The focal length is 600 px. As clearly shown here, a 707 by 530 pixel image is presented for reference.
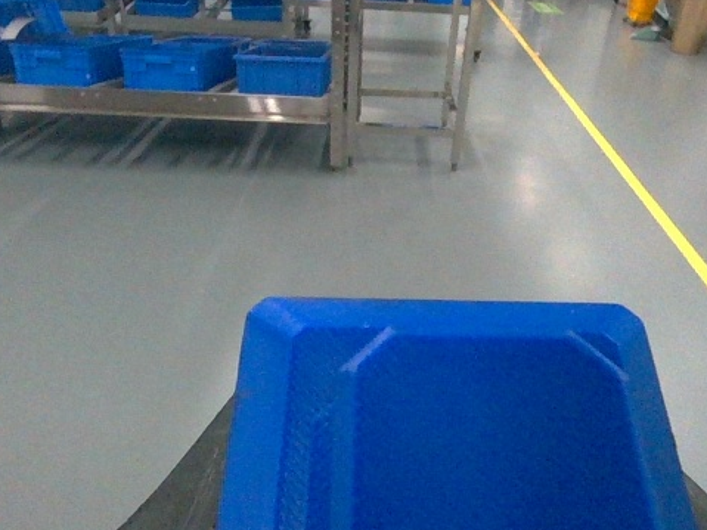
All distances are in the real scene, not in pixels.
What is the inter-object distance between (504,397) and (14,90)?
276.8 cm

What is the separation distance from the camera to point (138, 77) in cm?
238.5

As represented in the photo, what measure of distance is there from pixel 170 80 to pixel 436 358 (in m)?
2.548

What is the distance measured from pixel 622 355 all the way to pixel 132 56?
8.505ft

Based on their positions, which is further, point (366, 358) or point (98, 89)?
point (98, 89)

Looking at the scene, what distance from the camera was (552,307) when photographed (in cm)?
6.8

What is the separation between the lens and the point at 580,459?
0.203 ft

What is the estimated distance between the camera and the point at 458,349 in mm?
63

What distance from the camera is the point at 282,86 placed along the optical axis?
234.9 cm

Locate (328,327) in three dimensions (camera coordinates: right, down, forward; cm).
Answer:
(-0.3, 0.7, 6.4)

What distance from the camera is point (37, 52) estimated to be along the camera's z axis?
2.385m

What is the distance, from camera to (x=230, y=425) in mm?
67

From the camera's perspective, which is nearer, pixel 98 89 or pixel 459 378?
pixel 459 378

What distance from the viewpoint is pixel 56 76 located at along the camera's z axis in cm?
242.9

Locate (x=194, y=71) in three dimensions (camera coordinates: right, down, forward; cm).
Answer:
(-63.0, -76.8, 236.3)

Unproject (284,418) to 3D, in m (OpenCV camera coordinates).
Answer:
(-0.007, 0.016, 0.062)

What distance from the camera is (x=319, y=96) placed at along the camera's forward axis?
7.774 feet

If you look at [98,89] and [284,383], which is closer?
[284,383]
